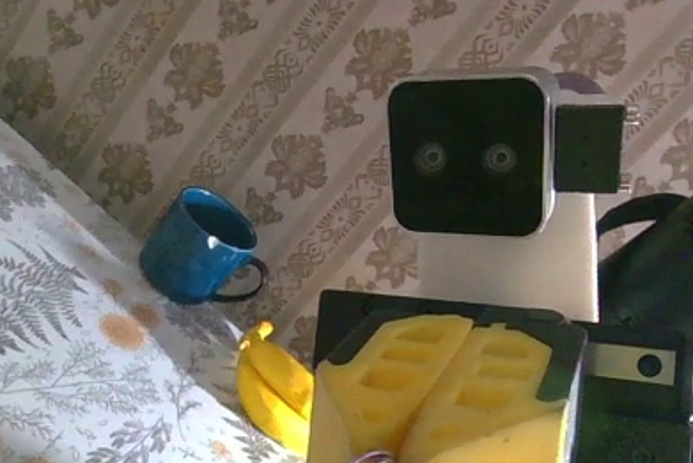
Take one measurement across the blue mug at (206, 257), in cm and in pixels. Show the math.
Physical span ≈ 11.1 cm
Edges: (175, 301), (240, 212)
Apparent span = sqrt((240 - 175)^2 + (301 - 212)^2) = 110 px
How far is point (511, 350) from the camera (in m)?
0.15
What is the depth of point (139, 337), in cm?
59.8
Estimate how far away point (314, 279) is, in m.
0.74
